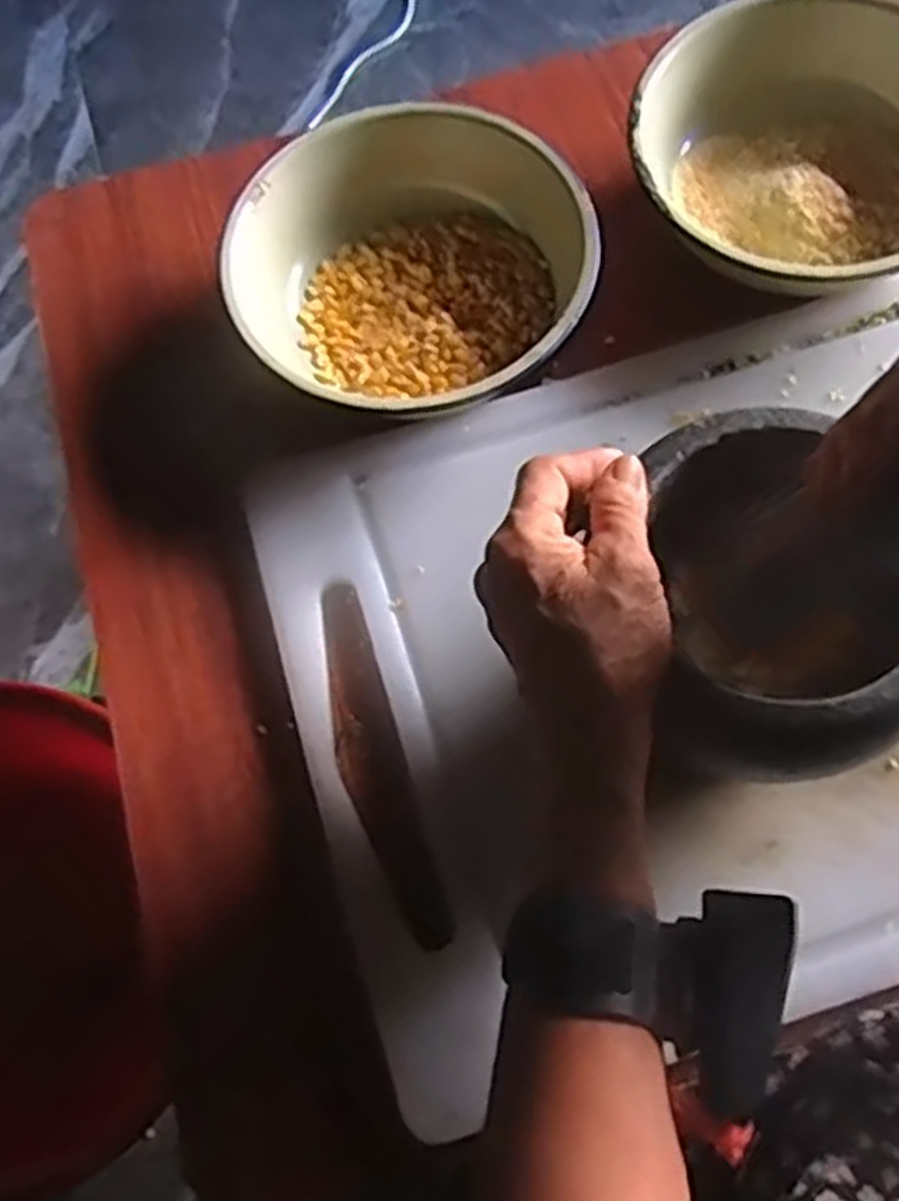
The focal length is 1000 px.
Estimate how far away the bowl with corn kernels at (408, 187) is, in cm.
52.9
